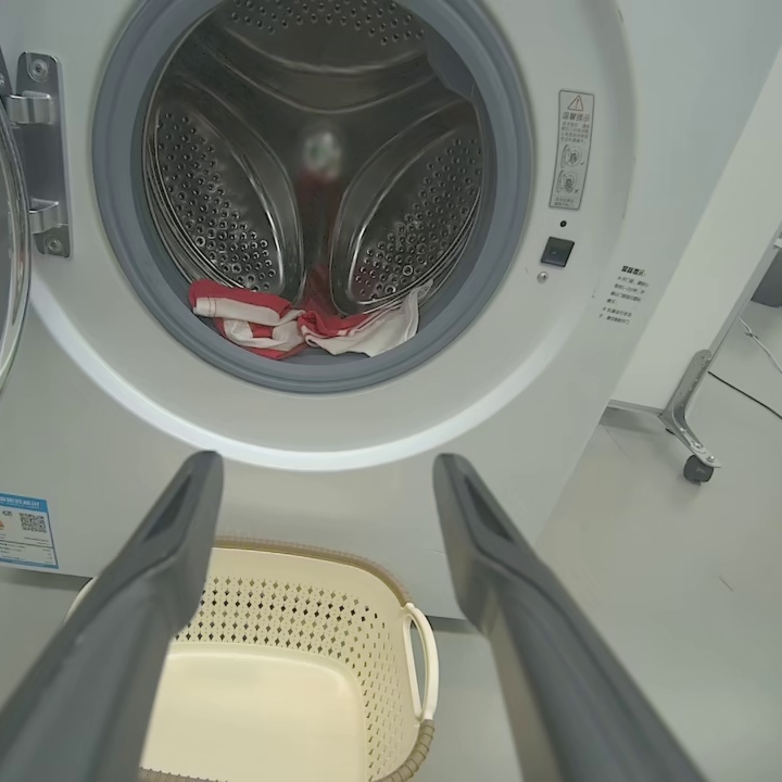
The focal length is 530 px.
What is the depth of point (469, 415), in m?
0.519
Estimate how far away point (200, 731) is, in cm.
48.2
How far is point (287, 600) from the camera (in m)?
0.536
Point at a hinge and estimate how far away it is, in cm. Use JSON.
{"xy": [35, 101], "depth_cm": 37.1}
